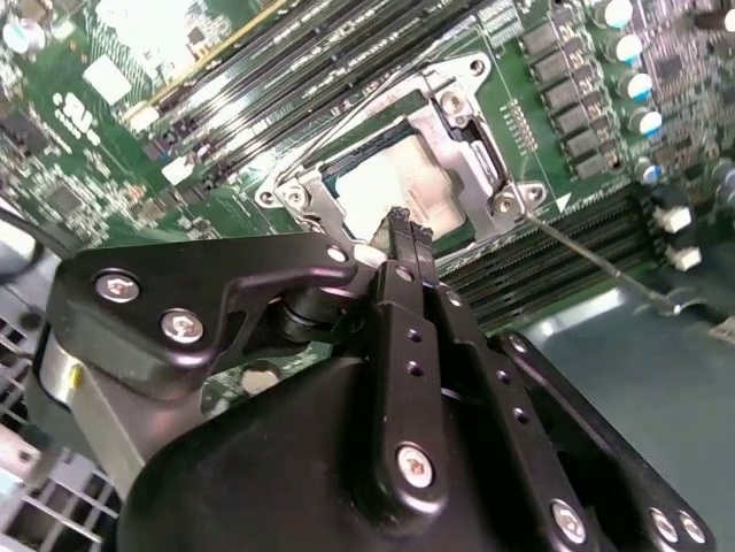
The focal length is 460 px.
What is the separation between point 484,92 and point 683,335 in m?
0.122

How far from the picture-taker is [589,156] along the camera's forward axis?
170 mm

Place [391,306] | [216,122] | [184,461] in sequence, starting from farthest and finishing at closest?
[216,122] > [391,306] > [184,461]

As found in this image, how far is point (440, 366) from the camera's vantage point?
0.347ft

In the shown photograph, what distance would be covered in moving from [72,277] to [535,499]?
76 mm

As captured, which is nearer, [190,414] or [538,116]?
[190,414]

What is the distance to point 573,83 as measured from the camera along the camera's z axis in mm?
156

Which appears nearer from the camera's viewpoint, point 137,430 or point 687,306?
point 137,430

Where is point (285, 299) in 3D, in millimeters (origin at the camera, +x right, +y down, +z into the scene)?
(-19, 6, 108)

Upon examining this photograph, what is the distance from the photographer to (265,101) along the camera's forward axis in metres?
0.164

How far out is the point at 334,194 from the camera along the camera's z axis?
18.0 centimetres

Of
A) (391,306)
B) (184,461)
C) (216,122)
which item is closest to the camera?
(184,461)

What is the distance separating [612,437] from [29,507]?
0.241 metres

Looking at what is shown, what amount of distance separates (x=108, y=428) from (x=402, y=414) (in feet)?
0.142

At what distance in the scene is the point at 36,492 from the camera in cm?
20.8

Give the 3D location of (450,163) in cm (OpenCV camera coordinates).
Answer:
(3.1, -3.9, 16.3)

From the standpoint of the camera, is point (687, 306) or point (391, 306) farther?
point (687, 306)

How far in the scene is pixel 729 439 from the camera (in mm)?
143

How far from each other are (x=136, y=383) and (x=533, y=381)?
0.277ft

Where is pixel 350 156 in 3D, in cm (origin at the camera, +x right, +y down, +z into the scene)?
(-0.6, -4.5, 17.5)

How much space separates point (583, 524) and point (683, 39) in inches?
6.50

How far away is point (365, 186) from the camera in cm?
17.6

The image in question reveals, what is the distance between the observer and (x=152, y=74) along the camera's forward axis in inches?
6.40
